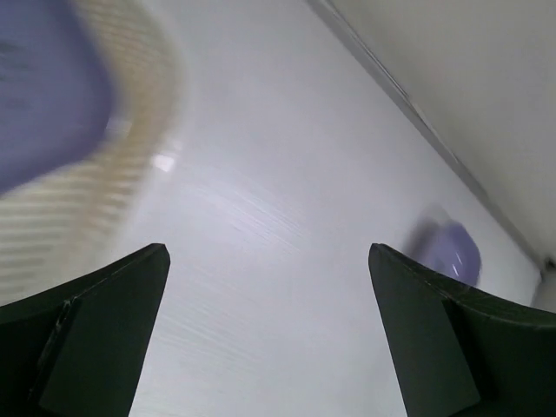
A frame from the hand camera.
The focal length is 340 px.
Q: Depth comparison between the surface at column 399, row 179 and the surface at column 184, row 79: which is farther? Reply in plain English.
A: The surface at column 399, row 179, by depth.
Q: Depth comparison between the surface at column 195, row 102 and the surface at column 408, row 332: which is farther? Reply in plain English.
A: The surface at column 195, row 102, by depth.
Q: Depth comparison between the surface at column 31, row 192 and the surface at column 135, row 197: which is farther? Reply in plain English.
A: The surface at column 135, row 197, by depth.
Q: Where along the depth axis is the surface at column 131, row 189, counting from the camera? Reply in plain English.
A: The camera is 30.5 cm from the surface at column 131, row 189.
